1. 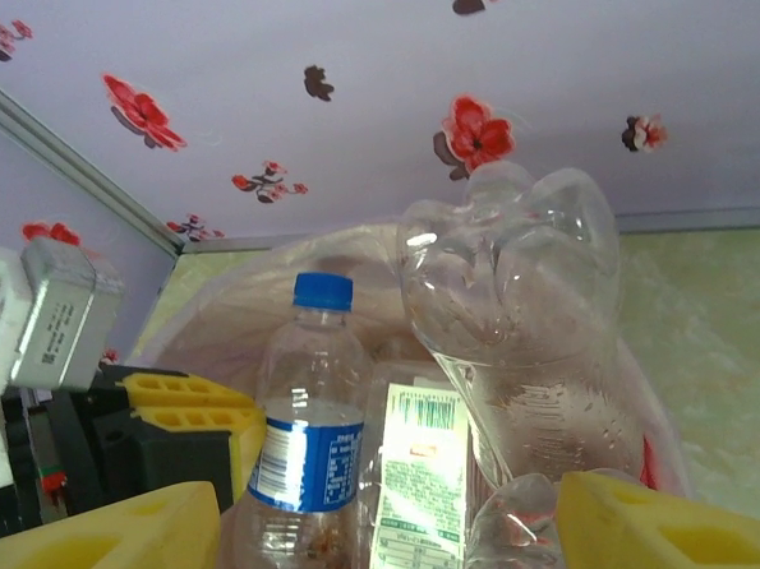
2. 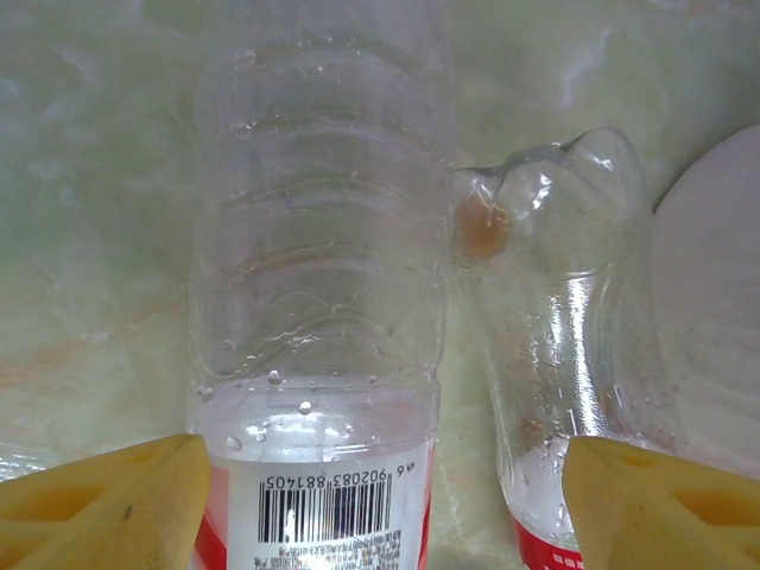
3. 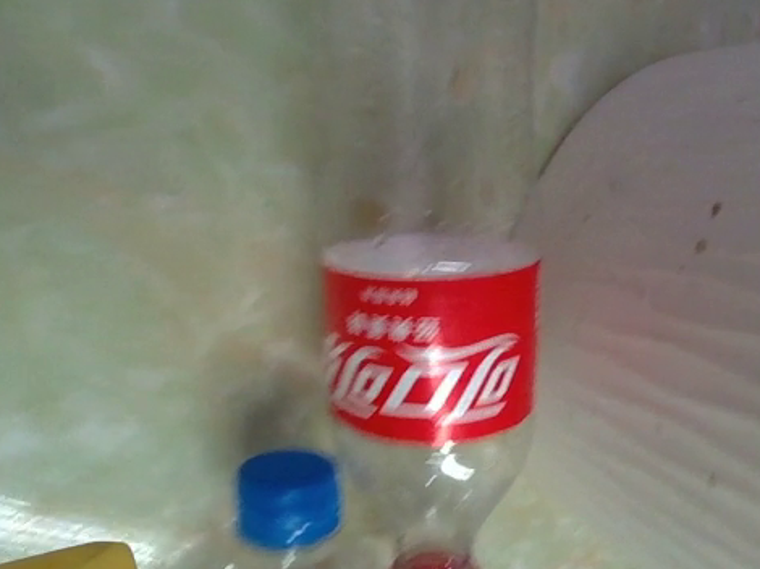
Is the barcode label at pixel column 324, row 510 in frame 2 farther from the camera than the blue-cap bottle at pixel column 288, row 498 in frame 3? No
